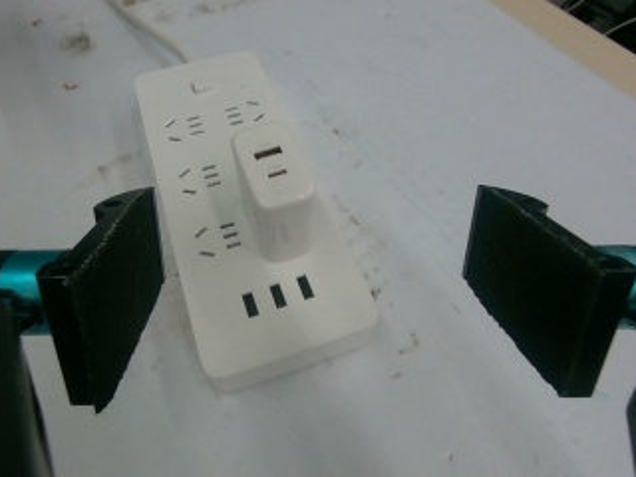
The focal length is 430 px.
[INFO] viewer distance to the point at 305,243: 209mm
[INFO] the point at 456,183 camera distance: 287mm
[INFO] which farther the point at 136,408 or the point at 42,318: the point at 136,408
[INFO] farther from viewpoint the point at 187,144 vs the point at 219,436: the point at 187,144
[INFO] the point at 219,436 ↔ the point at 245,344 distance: 48mm
